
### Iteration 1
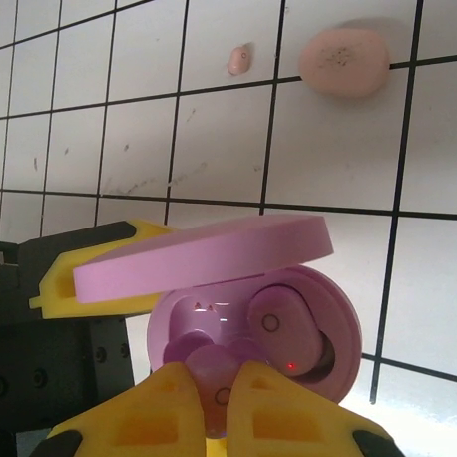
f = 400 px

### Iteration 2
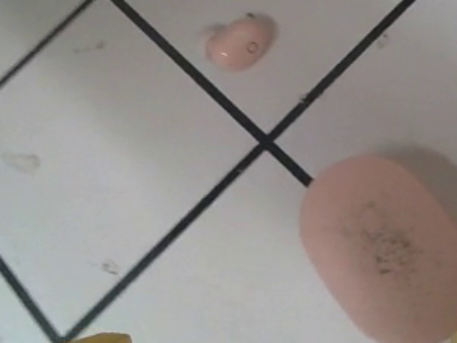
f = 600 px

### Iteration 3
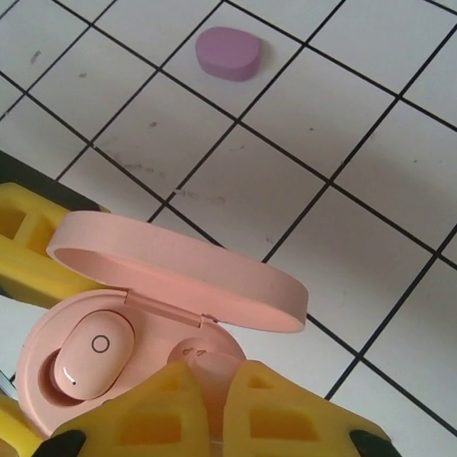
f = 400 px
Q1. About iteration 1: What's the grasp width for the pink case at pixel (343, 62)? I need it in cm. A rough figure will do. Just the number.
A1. 6

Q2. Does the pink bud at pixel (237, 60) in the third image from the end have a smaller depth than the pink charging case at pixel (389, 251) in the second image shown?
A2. No

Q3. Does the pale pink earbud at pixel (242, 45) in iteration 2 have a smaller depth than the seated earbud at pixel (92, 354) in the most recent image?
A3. No

